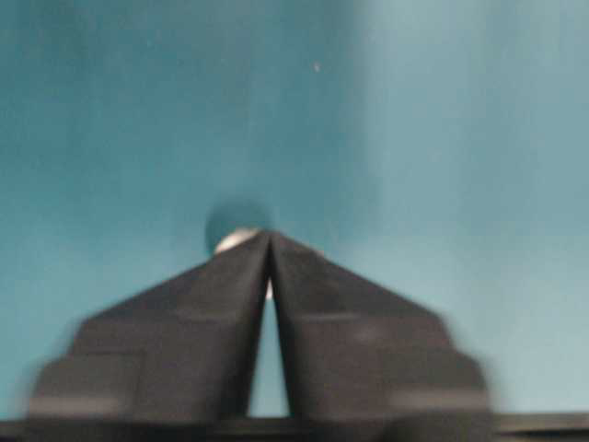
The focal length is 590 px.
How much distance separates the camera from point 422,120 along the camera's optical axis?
17.7cm

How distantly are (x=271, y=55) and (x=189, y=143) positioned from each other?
3.5cm

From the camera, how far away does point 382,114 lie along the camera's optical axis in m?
0.176

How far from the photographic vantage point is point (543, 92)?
177 millimetres

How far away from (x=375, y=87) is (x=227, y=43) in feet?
0.149

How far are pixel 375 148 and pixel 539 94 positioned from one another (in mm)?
53

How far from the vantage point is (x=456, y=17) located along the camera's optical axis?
0.572 ft

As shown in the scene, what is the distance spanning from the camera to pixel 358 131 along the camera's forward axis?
0.176 m

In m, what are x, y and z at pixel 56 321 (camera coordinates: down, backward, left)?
(0.032, -0.176, 0.068)

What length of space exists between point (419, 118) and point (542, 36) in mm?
45

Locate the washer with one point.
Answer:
[237,239]

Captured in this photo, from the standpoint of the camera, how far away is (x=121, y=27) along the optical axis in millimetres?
170

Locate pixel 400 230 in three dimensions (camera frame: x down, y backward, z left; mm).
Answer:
(4, -179, -36)

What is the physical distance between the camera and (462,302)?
0.182 meters

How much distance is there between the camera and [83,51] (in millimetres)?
170
